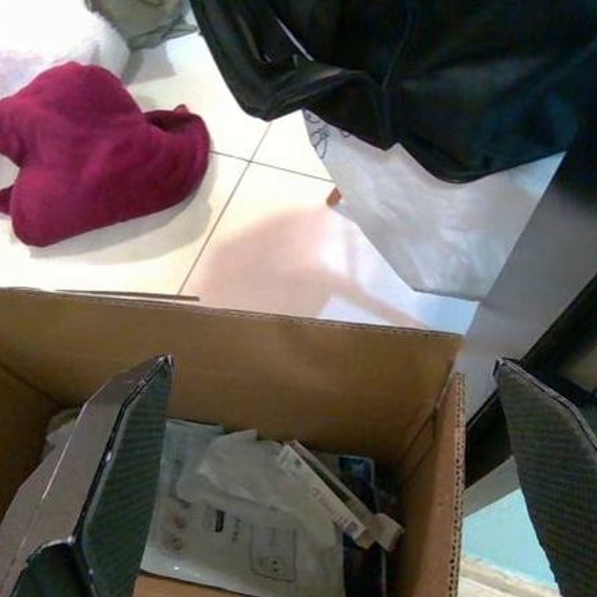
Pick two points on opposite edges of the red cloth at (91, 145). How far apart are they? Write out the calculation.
True size ~ 26.4 cm
Endpoints: (66, 63), (115, 222)
Size in pixels = sqrt((115 - 66)**2 + (222 - 63)**2) = 166 px
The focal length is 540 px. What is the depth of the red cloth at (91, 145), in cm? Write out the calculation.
Depth = focal length * true size / size in pixels = 540 * 26.4 / 166 = 85.9 cm
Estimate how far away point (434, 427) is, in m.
0.433
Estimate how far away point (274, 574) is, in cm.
56.1
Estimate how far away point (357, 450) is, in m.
0.650
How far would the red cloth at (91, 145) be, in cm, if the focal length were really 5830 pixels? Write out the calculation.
Depth = focal length * true size / size in pixels = 5830 * 26.4 / 166 = 927.2 cm
